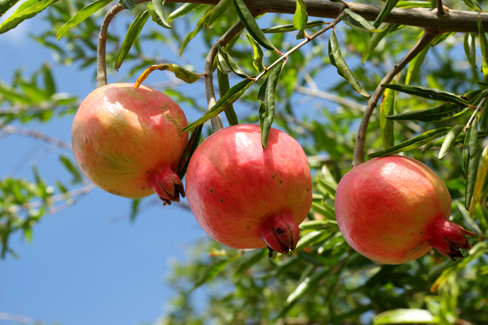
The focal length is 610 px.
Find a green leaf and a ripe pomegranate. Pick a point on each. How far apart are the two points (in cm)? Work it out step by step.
Green leaf: at (471, 160), depth ~ 41.0 cm
Ripe pomegranate: at (397, 212), depth ~ 40.0 cm
Difference in the image plane ~ 6.3 cm
Depth difference = 41.0 - 40.0 = 1.0 cm
Distance = sqrt(difference in the image plane**2 + depth difference**2) = sqrt(6.3**2 + 1.0**2) = 6.4 cm
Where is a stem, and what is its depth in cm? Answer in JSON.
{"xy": [380, 92], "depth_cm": 46.6}
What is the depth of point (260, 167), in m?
0.38
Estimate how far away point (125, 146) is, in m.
0.41
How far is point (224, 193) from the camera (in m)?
0.38
